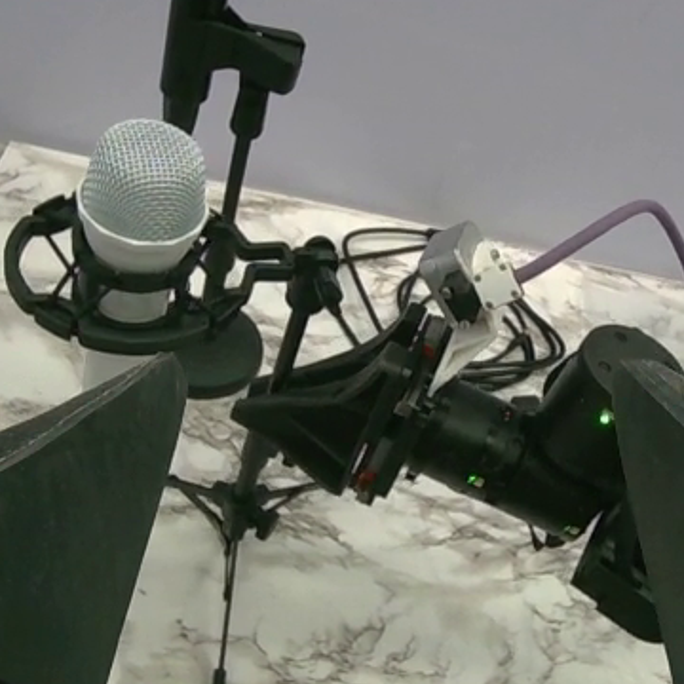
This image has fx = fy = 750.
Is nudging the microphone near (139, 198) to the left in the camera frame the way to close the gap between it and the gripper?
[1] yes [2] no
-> 2
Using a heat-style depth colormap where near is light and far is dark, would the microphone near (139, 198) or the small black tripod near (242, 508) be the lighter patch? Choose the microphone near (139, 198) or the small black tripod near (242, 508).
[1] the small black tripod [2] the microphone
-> 2
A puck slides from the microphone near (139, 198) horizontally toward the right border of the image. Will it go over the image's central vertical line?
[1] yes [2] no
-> 1
